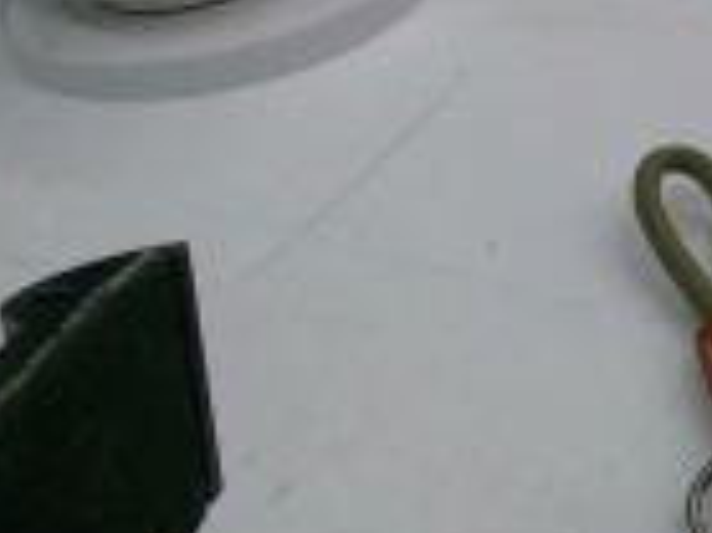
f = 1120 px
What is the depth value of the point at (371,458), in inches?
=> Approx. 9.8 inches
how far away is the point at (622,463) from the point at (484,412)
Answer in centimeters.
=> Approx. 3.5 centimeters
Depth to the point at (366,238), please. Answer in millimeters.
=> Approx. 314 millimeters
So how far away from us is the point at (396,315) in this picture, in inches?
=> Approx. 11.2 inches
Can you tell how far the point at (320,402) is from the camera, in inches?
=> Approx. 10.5 inches
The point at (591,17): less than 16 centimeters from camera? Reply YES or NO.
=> NO
